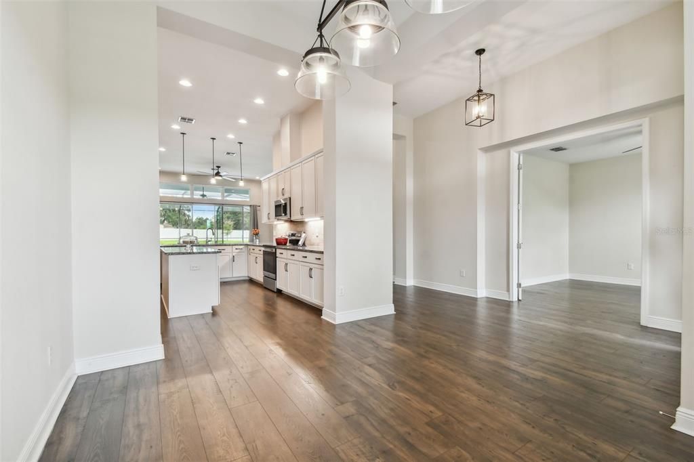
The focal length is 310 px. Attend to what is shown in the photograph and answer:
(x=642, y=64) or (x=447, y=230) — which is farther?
(x=447, y=230)

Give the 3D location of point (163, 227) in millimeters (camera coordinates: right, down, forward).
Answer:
(-5975, -99, 9984)

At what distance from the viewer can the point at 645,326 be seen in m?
3.54

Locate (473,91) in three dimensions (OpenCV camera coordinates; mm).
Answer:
(2103, -2329, 5098)

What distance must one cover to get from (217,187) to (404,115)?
7.64m

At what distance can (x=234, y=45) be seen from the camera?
324 cm

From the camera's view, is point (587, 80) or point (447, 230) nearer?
point (587, 80)

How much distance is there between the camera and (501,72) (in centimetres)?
455

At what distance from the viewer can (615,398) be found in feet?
6.67

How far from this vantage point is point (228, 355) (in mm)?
2783

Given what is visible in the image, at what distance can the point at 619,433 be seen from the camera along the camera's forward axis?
1686 millimetres

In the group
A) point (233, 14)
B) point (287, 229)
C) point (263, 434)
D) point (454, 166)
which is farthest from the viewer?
point (287, 229)

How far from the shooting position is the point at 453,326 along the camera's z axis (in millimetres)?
3594

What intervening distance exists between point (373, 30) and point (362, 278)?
9.23ft

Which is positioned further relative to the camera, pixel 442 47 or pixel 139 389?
pixel 442 47

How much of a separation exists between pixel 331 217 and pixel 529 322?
2.75m

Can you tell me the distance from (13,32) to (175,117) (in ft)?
16.2

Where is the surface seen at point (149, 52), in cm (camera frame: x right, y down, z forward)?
(-172, -156, 267)

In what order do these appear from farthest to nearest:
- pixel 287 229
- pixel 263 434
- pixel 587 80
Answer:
pixel 287 229 > pixel 587 80 > pixel 263 434

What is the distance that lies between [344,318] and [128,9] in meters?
3.68

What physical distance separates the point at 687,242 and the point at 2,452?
338cm

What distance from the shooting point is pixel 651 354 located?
2.75 metres

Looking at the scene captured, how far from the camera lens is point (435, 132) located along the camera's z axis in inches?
232
